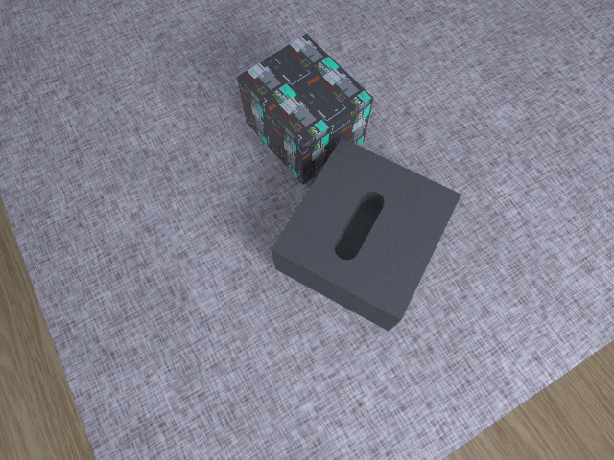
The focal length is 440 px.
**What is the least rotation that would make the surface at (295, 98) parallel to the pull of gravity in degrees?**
about 90 degrees

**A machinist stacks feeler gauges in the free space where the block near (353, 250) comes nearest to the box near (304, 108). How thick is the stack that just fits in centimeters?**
about 1 cm

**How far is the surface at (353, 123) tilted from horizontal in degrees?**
about 90 degrees

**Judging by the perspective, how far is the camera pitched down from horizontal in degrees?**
about 68 degrees

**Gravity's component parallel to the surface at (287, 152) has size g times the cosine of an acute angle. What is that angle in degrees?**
about 0 degrees

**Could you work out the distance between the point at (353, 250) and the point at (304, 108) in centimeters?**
about 17 cm

